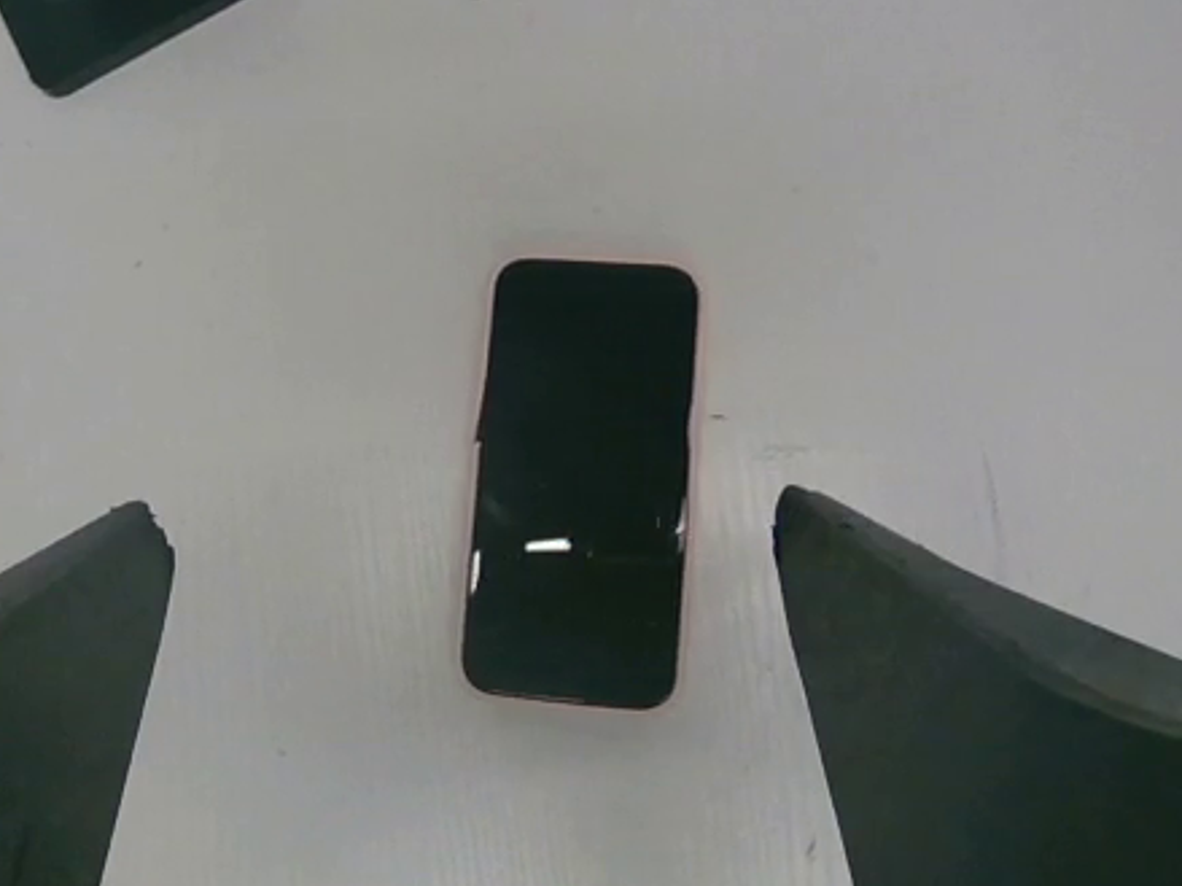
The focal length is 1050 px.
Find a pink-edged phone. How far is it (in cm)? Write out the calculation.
Position in the image: (585, 480)
Edge pixels: (566, 702), (598, 261)
Span in the image = sqrt((598 - 566)**2 + (702 - 261)**2) = 442 px
True span ~ 14.4 cm
Depth = focal length * true span / span in the image = 1050 * 14.4 / 442 = 34.2 cm
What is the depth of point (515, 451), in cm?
34.5
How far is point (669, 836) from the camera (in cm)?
33.5
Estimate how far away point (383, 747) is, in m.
0.347
